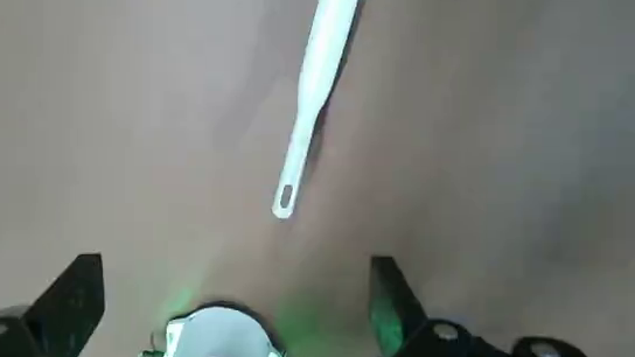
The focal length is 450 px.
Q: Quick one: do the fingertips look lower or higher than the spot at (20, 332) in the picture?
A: Higher.
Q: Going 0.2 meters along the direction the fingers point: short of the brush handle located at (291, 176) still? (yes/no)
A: Yes.
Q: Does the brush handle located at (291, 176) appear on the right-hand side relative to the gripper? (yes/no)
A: Yes.
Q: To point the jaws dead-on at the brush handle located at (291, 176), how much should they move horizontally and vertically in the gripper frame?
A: Right: 0.034 meters and down: 0.065 meters.
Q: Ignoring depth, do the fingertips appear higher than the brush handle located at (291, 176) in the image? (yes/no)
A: No.
